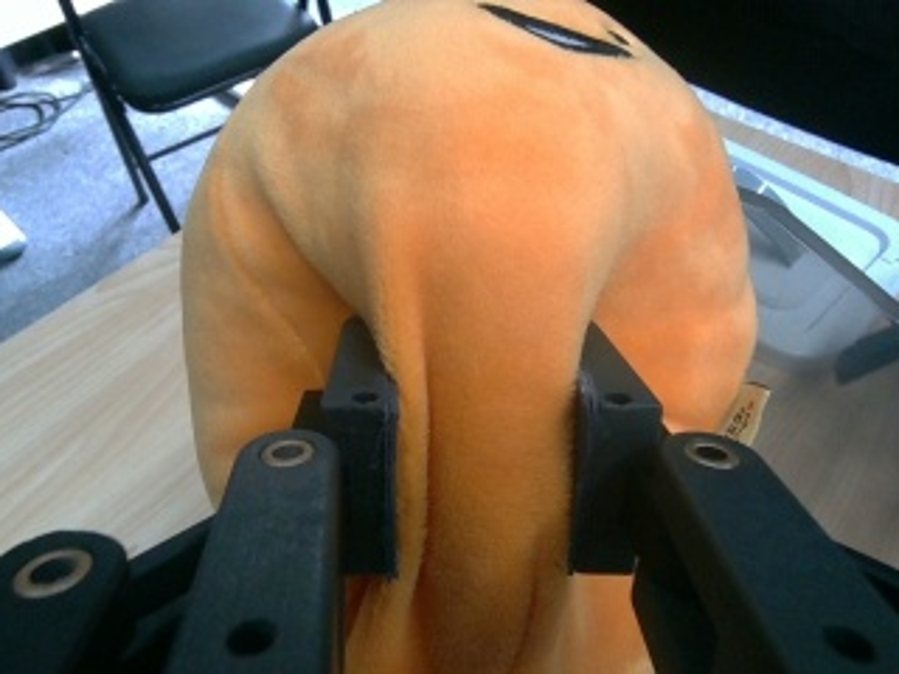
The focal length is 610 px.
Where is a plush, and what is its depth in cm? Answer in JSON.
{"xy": [467, 186], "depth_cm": 8.1}
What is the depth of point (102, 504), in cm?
34.5
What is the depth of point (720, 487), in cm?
6.6
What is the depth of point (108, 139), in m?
1.652
